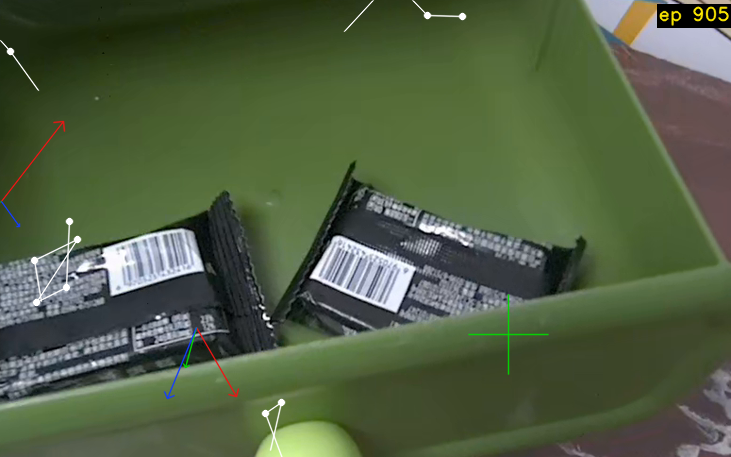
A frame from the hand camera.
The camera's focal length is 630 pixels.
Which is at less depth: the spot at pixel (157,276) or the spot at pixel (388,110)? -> The spot at pixel (157,276)
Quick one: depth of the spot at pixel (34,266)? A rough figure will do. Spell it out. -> Seven inches
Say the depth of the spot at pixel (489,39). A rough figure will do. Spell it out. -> Ten inches
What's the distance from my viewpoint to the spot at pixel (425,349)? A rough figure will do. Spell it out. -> Five inches
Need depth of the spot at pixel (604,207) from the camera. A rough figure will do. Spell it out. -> Seven inches
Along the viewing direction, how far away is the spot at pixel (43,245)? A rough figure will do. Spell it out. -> Eight inches
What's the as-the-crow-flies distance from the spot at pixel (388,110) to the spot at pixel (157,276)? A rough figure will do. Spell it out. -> Four inches
